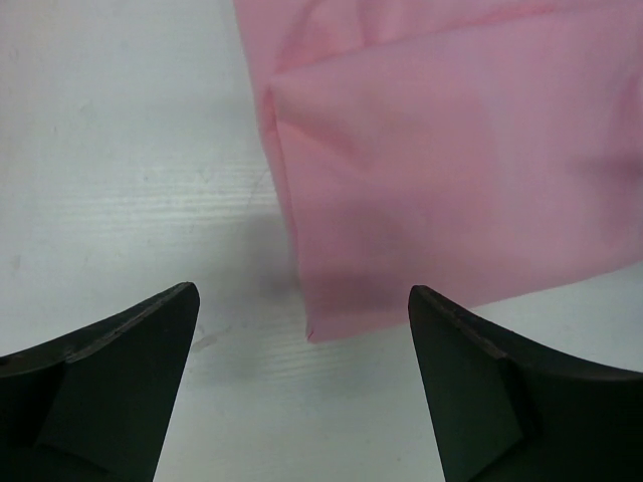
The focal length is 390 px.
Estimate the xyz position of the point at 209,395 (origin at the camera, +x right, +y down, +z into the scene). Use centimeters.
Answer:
(-6.4, 8.8, 23.3)

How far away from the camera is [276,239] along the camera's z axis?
23.3cm

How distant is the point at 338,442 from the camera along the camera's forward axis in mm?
247

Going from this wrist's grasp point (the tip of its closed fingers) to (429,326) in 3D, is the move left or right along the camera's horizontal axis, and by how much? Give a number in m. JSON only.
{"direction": "right", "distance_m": 0.041}

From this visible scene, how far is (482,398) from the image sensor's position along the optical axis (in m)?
0.084

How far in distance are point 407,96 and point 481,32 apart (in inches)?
2.43

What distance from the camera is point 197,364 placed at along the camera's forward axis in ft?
0.757

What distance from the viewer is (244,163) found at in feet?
0.746

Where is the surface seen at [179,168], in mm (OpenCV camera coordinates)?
(-78, -45, 222)

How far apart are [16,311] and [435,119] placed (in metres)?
0.263

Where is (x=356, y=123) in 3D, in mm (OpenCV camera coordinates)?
(23, -73, 230)

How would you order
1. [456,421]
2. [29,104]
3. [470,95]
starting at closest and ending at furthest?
[456,421] → [29,104] → [470,95]

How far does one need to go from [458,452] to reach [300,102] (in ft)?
0.626

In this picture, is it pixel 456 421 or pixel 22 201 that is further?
pixel 22 201

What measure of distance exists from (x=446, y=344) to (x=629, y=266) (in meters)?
0.245

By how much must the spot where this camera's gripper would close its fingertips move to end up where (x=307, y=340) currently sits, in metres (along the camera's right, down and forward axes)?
(0.000, 0.040, 0.091)

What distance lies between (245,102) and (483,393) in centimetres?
19.7

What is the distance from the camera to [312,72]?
22.3cm

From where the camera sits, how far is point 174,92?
8.60 inches

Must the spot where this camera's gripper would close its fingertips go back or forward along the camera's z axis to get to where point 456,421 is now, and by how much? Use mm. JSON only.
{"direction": "back", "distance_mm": 50}

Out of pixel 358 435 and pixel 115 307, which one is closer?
pixel 115 307

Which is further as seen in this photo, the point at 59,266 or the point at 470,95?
the point at 470,95

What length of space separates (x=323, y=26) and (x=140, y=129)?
0.394 feet

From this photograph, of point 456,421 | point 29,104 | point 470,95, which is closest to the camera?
point 456,421

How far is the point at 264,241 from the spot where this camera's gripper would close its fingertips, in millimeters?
89

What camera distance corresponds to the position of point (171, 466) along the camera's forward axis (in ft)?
0.761

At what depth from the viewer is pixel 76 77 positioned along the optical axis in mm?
210
